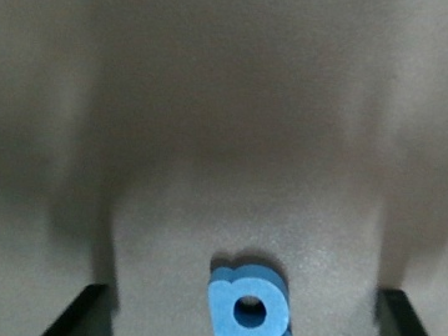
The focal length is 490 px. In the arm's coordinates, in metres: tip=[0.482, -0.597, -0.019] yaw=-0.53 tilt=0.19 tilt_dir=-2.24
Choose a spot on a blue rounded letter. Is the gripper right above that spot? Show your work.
Blue rounded letter: at (248, 316)
Spot straight below the gripper: (246, 315)
Gap right in the image ≈ 0.003 m
Gap up in the image ≈ 0.010 m
Image right, in the arm's axes = (cos(yaw), sin(yaw)) = (cos(-0.53), sin(-0.53)) = (0.863, -0.506)
Image up, in the arm's axes = (-sin(yaw), cos(yaw)) = (0.506, 0.863)
Move = gap right · image right + gap up · image up = 0.003 · (0.863, -0.506) + 0.010 · (0.506, 0.863) = (0.008, 0.007) m
Target = tip + move = (0.482, -0.597) + (0.008, 0.007) = (0.490, -0.590) m
Distance to move = √(0.008² + 0.007²) = 0.011 m
Lined up (within 0.02 m)? 0.011 < 0.02, so yes
